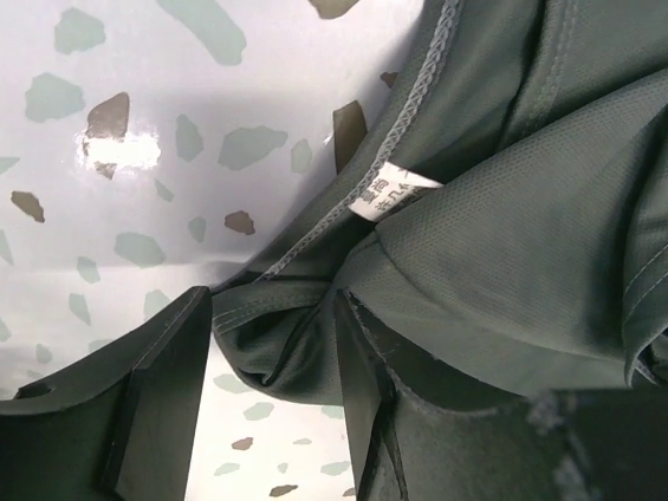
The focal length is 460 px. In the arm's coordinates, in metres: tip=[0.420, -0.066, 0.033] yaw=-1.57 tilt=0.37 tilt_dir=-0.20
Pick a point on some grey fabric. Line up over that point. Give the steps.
Grey fabric: pixel (524, 273)
Where the gripper would land: (270, 271)
Error right in the picture ≈ 0.088 m
Error up in the picture ≈ 0.002 m
Picture right, in the arm's axes = (cos(yaw), sin(yaw)) = (cos(-1.57), sin(-1.57)) = (0.001, -1.000)
Picture up, in the arm's axes = (-sin(yaw), cos(yaw)) = (1.000, 0.001)
Move = error right · picture right + error up · picture up = 0.088 · (0.001, -1.000) + 0.002 · (1.000, 0.001) = (0.002, -0.088) m
Target = tip + move = (0.420, -0.066) + (0.002, -0.088) = (0.422, -0.154) m
Length of the move = √(0.002² + (-0.088)²) = 0.088 m
Lined up to begin with (within 0.02 m)? 0.088 ≥ 0.02, so no
